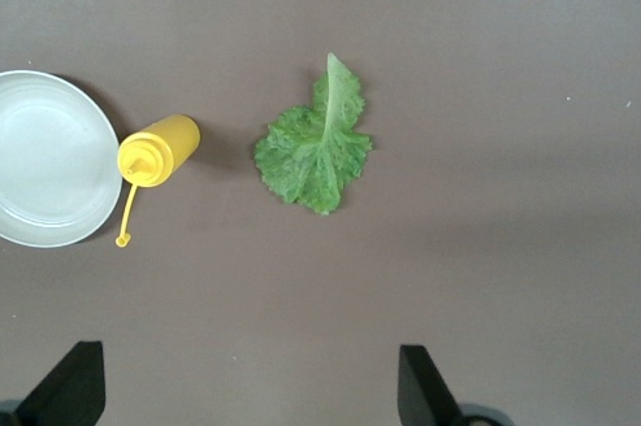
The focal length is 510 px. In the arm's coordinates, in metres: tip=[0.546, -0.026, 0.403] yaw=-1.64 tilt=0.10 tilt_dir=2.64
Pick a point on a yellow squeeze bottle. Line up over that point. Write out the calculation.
Yellow squeeze bottle: at (154, 151)
Spot straight below the gripper: (290, 155)
Offset right in the picture ≈ -0.107 m
Offset up in the picture ≈ 0.027 m
Picture right, in the arm's axes = (cos(yaw), sin(yaw)) = (cos(-1.64), sin(-1.64)) = (-0.069, -0.998)
Picture up, in the arm's axes = (-sin(yaw), cos(yaw)) = (0.998, -0.069)
Move = offset right × picture right + offset up × picture up = -0.107 × (-0.069, -0.998) + 0.027 × (0.998, -0.069) = (0.034, 0.105) m
Target = tip + move = (0.546, -0.026) + (0.034, 0.105) = (0.580, 0.079) m
Length of the move = √(0.034² + 0.105²) = 0.110 m
Lined up before the move (within 0.02 m)? 0.110 ≥ 0.02, so no
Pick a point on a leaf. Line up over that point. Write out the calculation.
Leaf: at (310, 155)
Spot straight below the gripper: (290, 155)
Offset right in the picture ≈ 0.021 m
Offset up in the picture ≈ 0.000 m
Picture right, in the arm's axes = (cos(yaw), sin(yaw)) = (cos(-1.64), sin(-1.64)) = (-0.069, -0.998)
Picture up, in the arm's axes = (-sin(yaw), cos(yaw)) = (0.998, -0.069)
Move = offset right × picture right + offset up × picture up = 0.021 × (-0.069, -0.998) + 0.000 × (0.998, -0.069) = (-0.001, -0.021) m
Target = tip + move = (0.546, -0.026) + (-0.001, -0.021) = (0.545, -0.047) m
Length of the move = √((-0.001)² + (-0.021)²) = 0.021 m
Lined up before the move (within 0.02 m)? 0.021 ≥ 0.02, so no
